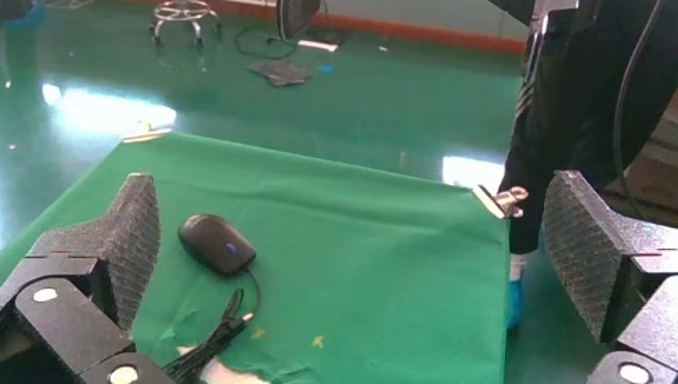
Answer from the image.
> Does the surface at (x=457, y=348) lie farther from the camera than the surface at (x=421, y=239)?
no
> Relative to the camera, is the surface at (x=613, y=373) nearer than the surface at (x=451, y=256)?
yes
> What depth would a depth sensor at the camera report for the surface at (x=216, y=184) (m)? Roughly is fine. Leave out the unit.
0.85
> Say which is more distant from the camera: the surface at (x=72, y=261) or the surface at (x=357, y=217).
surface at (x=357, y=217)
